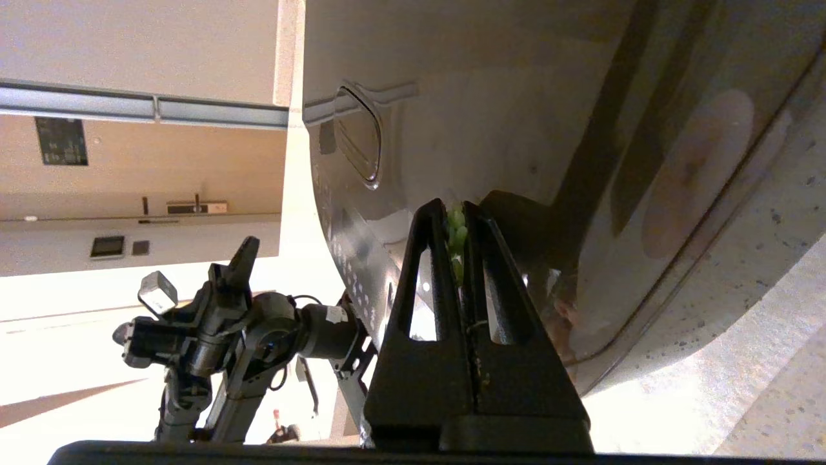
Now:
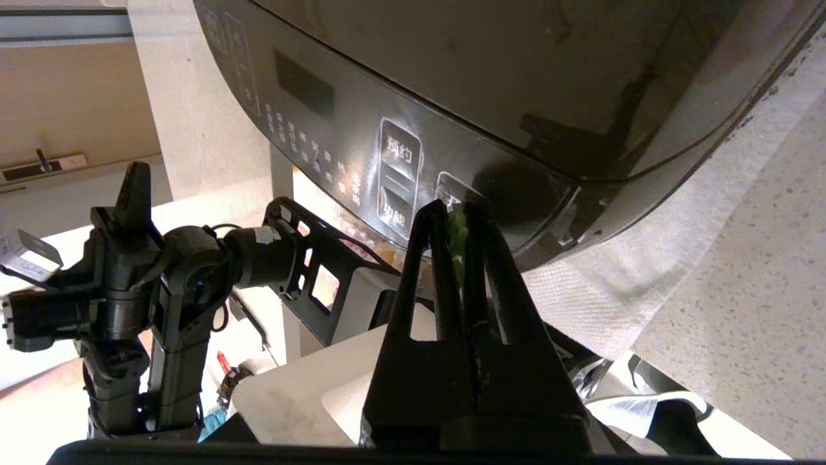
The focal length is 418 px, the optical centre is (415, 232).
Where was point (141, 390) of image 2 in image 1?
[197, 425]
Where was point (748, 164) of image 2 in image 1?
[759, 370]
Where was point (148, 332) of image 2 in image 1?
[219, 375]
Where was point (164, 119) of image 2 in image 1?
[290, 193]
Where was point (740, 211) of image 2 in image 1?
[752, 416]
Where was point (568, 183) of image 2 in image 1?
moved
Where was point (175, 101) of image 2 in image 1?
[301, 182]
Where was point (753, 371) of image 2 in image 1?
out of view
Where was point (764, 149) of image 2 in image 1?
[774, 360]
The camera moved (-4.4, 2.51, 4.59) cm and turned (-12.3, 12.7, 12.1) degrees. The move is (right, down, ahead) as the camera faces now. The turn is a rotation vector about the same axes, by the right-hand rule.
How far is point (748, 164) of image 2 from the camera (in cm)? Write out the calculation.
In image 1: (759, 370)
Lens distortion: small
Without the rotation = (759, 370) rotated by (12.3, -12.7, -12.1) degrees = (628, 211)
Parallax in x = 628 - 748 = -120 px
Pixels from centre = 628 - 415 = 213 px
Depth = (focal length * move right - pixels from centre * move ahead) / parallax = (418 * (-4.4) - 213 * 4.59) / (-120) = (-1839.2 - 977.67) / (-120) = -2816.87 / (-120) = 23.5 cm
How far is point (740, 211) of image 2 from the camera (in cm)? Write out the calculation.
In image 1: (752, 416)
Lens distortion: small
Without the rotation = (752, 416) rotated by (12.3, -12.7, -12.1) degrees = (626, 249)
Parallax in x = 626 - 740 = -114 px
Pixels from centre = 626 - 415 = 211 px
Depth = (focal length * move right - pixels from centre * move ahead) / parallax = (418 * (-4.4) - 211 * 4.59) / (-114) = (-1839.2 - 968.49) / (-114) = -2807.69 / (-114) = 24.6 cm
